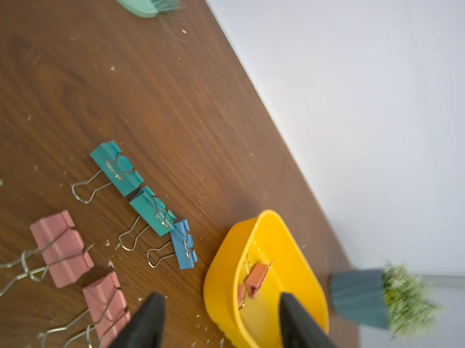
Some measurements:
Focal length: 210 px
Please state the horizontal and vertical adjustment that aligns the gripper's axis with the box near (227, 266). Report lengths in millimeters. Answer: Shift 10 mm right and 107 mm down.
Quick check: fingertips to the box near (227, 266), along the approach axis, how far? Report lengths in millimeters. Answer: Estimated 111 mm.
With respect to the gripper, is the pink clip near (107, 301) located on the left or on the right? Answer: Left!
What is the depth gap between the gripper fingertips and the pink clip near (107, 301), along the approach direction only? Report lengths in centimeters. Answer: Something like 5.2 cm.
